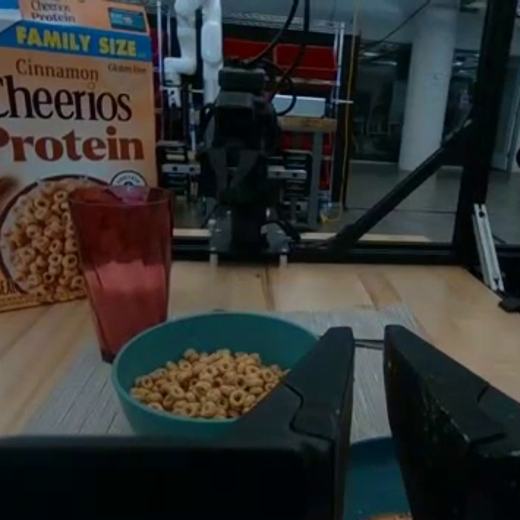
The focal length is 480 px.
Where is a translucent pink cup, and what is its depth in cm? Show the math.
Pixel: (122, 218)
Edges: (86, 277), (171, 261)
Span in the image = sqrt((171 - 86)^2 + (277 - 261)^2) = 86 px
True span: about 7.4 cm
Distance = focal length * true span / span in the image = 480 * 7.4 / 86 = 41.3 cm
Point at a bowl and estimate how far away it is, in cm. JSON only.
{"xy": [265, 336], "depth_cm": 40.9}
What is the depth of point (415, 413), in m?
0.082
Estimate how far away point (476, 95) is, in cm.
73.1
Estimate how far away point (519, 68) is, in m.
5.600
